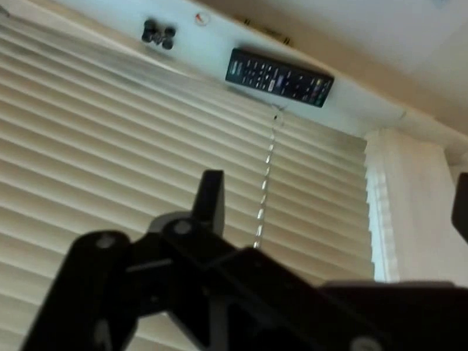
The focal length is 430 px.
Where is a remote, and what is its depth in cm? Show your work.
Location: (279, 77)
Edge pixels: (229, 64), (329, 92)
Size in the image = sqrt((329 - 229)^2 + (92 - 64)^2) = 104 px
Real size: about 13.0 cm
Depth = focal length * real size / size in the image = 430 * 13.0 / 104 = 53.8 cm
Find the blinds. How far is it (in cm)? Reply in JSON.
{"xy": [53, 151], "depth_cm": 39.9}
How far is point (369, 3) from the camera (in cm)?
54.4
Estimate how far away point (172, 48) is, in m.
0.543
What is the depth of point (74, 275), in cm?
9.6
